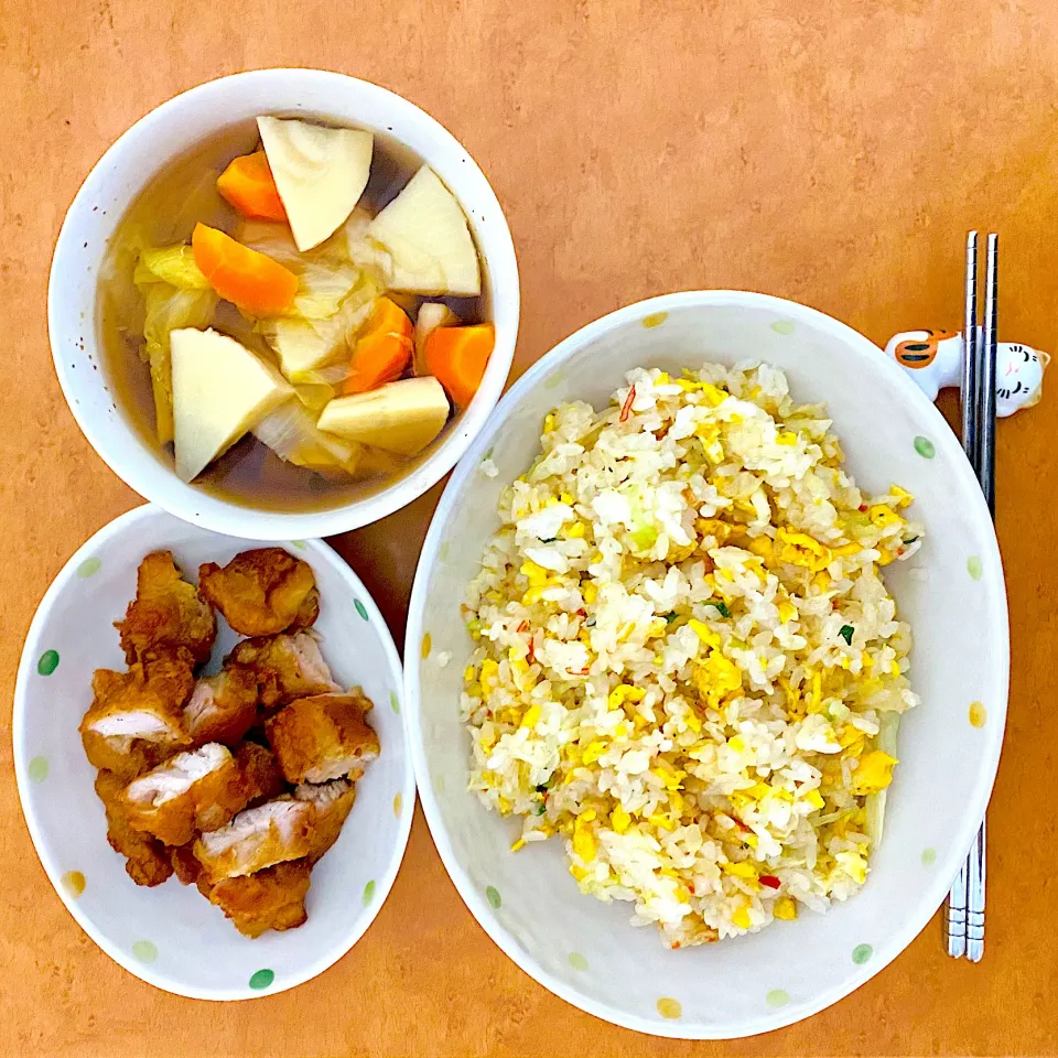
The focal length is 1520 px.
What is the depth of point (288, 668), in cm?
48.2
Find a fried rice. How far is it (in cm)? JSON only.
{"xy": [691, 655], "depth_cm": 43.6}
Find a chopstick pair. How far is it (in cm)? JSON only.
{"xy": [985, 474], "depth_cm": 47.3}
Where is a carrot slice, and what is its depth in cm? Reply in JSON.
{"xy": [243, 273], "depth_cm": 42.0}
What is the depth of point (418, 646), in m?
0.44
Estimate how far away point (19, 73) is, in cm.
50.0
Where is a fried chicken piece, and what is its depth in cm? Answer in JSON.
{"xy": [186, 795], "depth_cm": 45.7}
